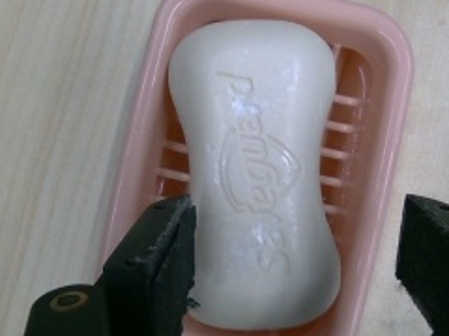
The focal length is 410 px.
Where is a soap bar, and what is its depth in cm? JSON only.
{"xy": [251, 73], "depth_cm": 11.1}
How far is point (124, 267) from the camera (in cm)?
6.7
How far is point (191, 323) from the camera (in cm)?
13.0
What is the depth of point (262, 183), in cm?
11.1
